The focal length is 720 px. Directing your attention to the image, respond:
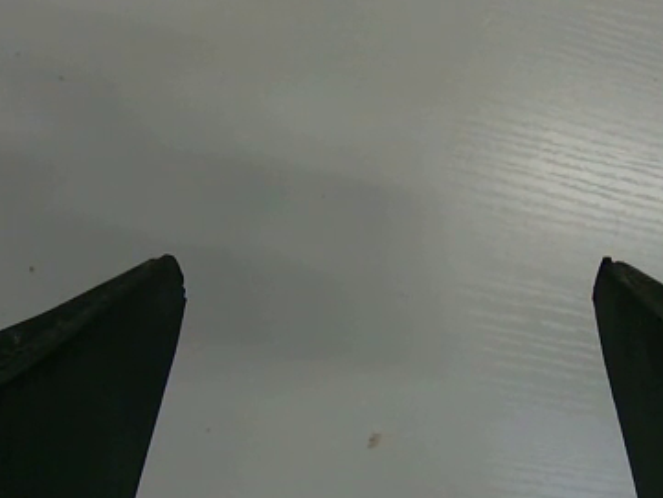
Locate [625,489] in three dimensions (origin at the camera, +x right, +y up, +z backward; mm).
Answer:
(117, -96, -283)

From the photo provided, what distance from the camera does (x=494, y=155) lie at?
266 millimetres

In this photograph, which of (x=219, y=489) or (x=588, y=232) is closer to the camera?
(x=588, y=232)

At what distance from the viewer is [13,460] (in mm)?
96

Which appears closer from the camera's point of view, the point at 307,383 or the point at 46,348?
the point at 46,348

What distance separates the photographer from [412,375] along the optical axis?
0.281 meters

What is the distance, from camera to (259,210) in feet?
0.904

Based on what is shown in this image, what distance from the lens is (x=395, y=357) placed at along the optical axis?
0.281m

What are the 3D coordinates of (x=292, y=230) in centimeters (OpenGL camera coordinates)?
(-1.4, 0.7, -27.6)

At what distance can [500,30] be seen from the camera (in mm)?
259

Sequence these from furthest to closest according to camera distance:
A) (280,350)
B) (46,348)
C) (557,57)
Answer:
(280,350) → (557,57) → (46,348)

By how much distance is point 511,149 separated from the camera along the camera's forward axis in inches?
10.46

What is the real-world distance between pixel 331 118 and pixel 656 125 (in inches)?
4.90

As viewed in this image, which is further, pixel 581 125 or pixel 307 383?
pixel 307 383

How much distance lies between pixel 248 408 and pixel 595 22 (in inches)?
7.80

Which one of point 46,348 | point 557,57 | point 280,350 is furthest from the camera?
point 280,350

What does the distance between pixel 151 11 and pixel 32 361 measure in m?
0.199

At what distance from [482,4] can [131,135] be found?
5.49 inches

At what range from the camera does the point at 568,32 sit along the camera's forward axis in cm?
25.8

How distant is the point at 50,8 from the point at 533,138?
185 mm

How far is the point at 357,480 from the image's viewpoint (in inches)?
11.38

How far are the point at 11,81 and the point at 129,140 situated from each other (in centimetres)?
4.8

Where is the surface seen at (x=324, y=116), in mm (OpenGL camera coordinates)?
(-2, 50, -269)
